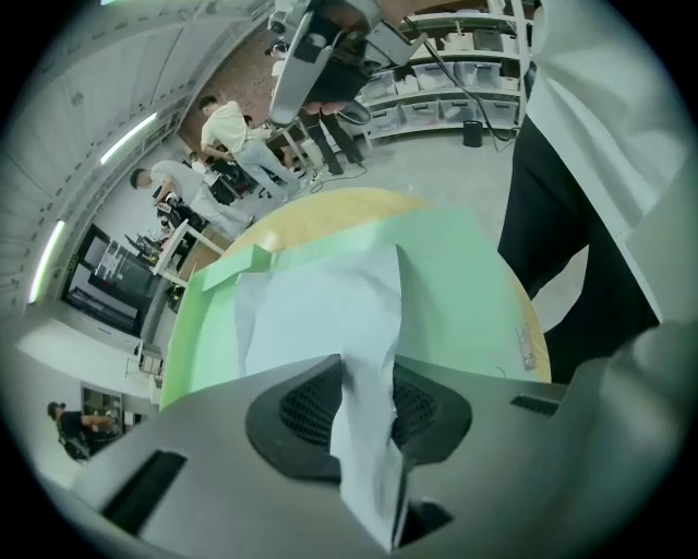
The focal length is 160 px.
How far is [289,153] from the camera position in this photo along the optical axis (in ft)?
7.06

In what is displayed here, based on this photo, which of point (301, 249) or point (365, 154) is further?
point (365, 154)

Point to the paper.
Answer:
(315, 317)

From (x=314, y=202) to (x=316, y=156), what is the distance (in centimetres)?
252.2

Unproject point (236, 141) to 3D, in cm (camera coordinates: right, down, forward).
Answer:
(-128.8, -150.2, 127.7)

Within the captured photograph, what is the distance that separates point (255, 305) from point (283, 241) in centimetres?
12.6

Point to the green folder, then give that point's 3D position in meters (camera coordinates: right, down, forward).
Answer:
(458, 283), at (0.088, 0.005, 0.123)

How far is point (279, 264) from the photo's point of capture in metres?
0.23

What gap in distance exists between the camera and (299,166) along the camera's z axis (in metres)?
2.50

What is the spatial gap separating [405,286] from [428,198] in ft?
4.37

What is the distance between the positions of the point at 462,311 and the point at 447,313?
0.01 meters

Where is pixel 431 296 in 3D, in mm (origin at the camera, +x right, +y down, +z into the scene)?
(65, 16, 128)

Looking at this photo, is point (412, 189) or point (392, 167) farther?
point (392, 167)

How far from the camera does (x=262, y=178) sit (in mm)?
1666

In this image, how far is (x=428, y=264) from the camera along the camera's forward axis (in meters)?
0.14

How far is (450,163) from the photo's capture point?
1275 mm

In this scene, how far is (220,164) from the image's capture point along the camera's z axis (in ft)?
7.65

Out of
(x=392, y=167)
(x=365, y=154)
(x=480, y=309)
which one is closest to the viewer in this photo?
(x=480, y=309)

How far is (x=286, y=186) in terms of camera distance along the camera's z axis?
2.26m
